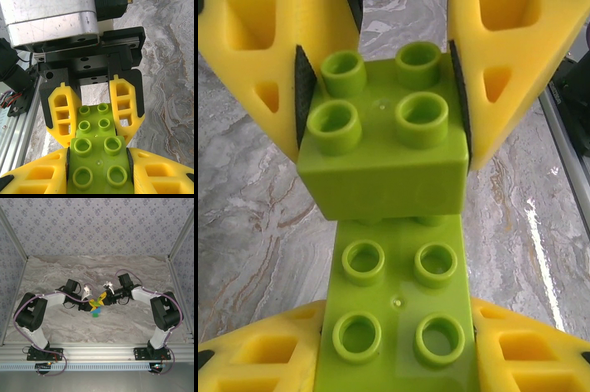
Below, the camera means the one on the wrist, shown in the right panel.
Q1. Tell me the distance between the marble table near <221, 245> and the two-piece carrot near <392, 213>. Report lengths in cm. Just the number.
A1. 13.1

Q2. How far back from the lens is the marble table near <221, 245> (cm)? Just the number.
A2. 16.5

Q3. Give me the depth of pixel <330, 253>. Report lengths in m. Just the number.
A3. 0.184

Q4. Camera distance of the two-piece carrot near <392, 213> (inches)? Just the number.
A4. 2.8

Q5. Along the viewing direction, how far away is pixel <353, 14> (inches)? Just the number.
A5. 4.1

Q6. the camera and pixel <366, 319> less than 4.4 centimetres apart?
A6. no

